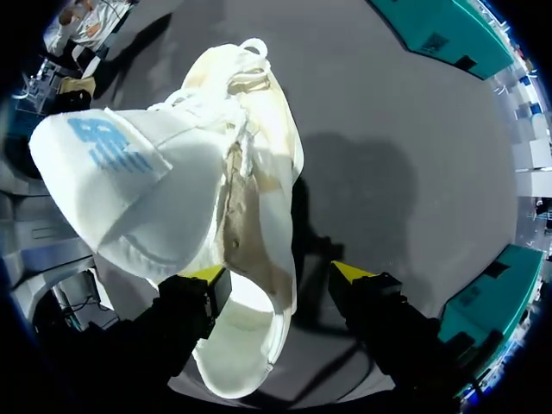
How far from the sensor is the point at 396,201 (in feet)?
0.54

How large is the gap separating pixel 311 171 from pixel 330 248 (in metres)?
0.08

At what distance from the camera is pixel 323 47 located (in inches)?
6.50

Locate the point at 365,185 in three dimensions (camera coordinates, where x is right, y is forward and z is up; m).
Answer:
(0.085, 0.168, 0.013)

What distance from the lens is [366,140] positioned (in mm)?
166

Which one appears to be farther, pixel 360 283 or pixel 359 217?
pixel 359 217

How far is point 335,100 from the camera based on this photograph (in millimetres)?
167

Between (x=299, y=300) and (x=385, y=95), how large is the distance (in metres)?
0.25

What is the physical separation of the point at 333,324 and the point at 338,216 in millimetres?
134

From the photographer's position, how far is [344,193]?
0.17 m

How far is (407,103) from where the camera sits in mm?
160

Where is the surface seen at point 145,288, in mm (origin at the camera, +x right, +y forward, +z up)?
(-198, 190, -132)

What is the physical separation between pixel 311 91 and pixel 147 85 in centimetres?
24.0

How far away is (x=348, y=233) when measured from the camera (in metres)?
0.17

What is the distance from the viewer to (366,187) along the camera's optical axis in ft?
0.55

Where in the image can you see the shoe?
[173, 172]

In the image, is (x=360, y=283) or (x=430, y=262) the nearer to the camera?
(x=360, y=283)
